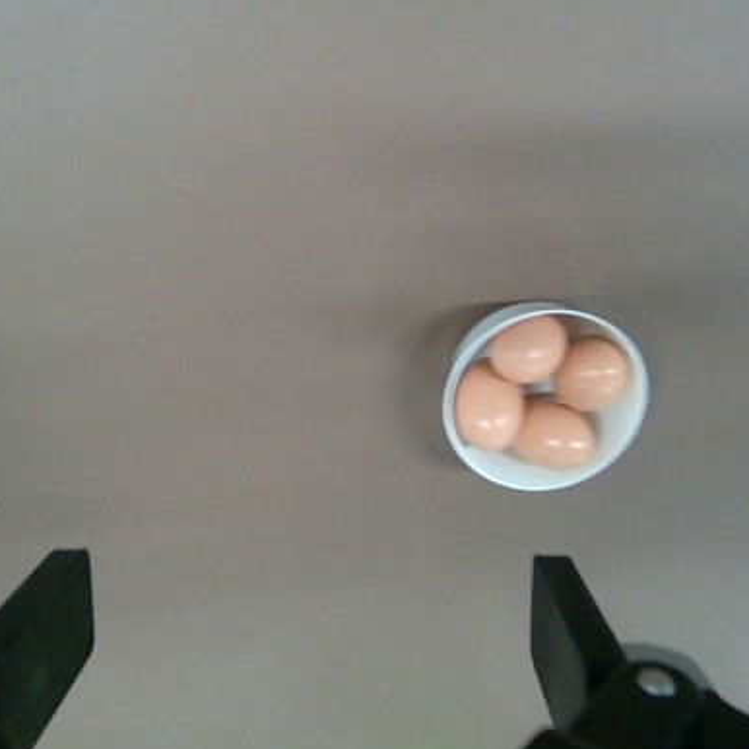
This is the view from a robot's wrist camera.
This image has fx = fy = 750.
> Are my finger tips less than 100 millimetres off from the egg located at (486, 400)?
No.
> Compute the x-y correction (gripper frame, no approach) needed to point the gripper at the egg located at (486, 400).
Right: 82 millimetres and down: 31 millimetres.
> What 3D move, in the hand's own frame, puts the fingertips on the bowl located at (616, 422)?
Right: 165 millimetres, down: 50 millimetres and forward: 289 millimetres.
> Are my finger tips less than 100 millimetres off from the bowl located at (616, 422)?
No.
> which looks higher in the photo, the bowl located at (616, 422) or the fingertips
The bowl located at (616, 422).
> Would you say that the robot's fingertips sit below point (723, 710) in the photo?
No.
